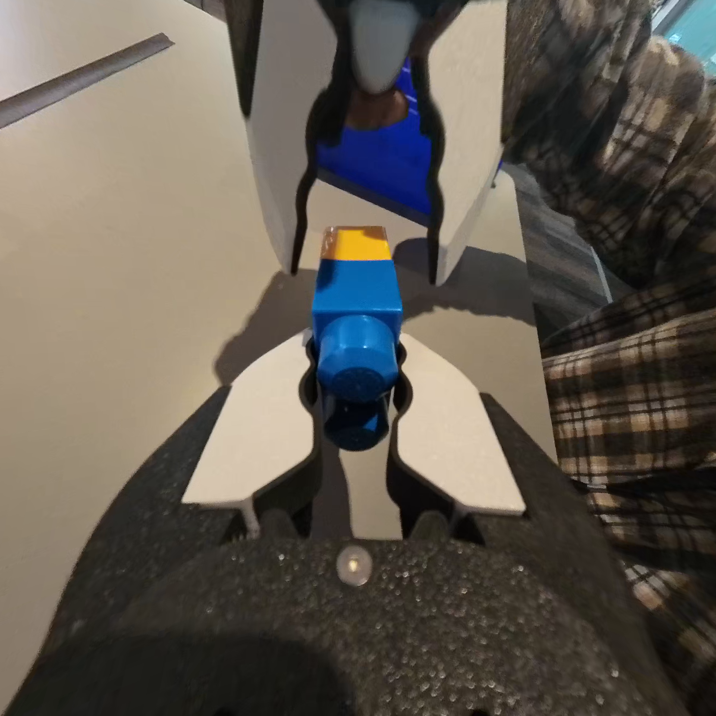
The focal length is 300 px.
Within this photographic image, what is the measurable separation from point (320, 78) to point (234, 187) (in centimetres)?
26.6

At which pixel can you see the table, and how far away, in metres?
(116,232), 0.253 metres

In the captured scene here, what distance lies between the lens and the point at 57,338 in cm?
20.2

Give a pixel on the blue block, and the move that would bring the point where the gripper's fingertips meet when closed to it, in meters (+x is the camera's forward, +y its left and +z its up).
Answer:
(356, 306), offset (-0.042, 0.000, 0.008)

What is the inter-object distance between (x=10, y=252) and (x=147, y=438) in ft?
0.575

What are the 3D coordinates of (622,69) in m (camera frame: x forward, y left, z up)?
(0.222, -0.196, 0.214)

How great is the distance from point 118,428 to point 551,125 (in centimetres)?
39.6

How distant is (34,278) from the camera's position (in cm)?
21.4

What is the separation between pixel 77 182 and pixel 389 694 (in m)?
0.390

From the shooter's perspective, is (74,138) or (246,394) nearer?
(246,394)

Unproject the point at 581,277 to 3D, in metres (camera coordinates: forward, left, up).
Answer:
(2.079, -1.545, 0.556)

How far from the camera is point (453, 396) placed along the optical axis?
91mm

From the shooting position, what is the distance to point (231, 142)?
1.174 ft

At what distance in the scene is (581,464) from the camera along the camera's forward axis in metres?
0.326

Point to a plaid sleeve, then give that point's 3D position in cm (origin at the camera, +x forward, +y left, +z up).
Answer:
(619, 387), at (31.6, -27.5, -3.1)

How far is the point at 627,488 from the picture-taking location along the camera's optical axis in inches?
11.68

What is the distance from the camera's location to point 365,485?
0.223 metres

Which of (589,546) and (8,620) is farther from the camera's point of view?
(8,620)

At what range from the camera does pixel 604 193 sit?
0.937 ft

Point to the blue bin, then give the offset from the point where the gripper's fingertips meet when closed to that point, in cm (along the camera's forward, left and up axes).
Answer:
(371, 170), offset (24.1, -1.9, 23.0)

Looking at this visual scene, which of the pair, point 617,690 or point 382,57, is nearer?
point 617,690
